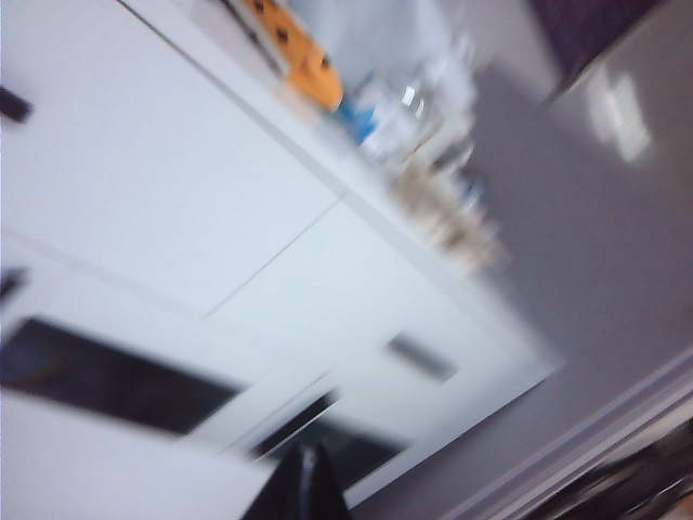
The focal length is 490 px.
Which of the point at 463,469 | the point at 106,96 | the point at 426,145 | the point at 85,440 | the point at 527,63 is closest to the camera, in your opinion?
the point at 106,96

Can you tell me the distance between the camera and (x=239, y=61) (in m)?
0.37

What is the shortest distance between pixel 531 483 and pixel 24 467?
75.2 centimetres

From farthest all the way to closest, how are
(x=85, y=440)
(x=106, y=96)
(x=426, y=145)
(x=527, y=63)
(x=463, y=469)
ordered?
(x=527, y=63), (x=463, y=469), (x=426, y=145), (x=85, y=440), (x=106, y=96)

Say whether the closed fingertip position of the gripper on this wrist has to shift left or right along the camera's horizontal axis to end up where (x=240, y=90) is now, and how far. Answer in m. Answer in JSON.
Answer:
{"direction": "left", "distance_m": 0.075}

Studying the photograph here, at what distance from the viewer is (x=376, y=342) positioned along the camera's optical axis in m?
0.63

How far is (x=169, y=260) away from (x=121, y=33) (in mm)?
193

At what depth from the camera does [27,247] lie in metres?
0.39

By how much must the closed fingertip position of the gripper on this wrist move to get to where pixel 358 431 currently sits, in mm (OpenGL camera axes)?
(14, -231, -683)

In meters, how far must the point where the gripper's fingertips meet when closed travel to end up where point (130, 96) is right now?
0.32

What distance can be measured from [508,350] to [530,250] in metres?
0.32

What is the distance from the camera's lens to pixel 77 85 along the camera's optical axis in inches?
12.74

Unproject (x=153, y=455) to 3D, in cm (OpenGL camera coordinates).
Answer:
(-20.5, -19.7, -50.0)

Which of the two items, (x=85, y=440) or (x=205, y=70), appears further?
(x=85, y=440)

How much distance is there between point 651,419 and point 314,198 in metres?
0.69

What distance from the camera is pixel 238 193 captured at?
0.42 metres

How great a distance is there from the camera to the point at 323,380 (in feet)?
2.13

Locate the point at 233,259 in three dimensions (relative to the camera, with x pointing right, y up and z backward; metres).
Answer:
(-0.115, 0.002, -0.462)

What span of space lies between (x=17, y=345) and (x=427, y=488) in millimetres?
757

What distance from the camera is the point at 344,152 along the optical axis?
1.634 feet

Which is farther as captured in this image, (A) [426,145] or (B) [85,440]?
(A) [426,145]

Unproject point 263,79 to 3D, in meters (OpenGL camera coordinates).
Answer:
(-0.076, 0.150, -0.406)

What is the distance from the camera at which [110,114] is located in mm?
342

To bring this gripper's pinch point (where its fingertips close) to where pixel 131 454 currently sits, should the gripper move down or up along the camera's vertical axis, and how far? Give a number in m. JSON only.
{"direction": "down", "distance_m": 0.150}

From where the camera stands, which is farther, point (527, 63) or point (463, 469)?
point (527, 63)

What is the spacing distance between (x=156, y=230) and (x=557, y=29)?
120.4cm

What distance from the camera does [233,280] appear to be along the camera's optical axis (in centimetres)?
47.8
